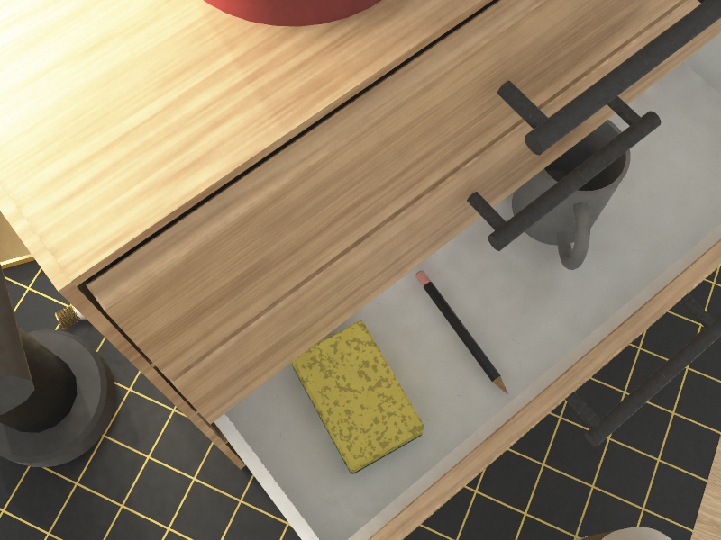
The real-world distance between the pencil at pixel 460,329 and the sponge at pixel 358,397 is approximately 95 millimetres.
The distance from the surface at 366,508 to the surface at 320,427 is 64 millimetres.
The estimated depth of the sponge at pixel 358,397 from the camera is 566 millimetres.
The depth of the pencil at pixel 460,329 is 601 millimetres.
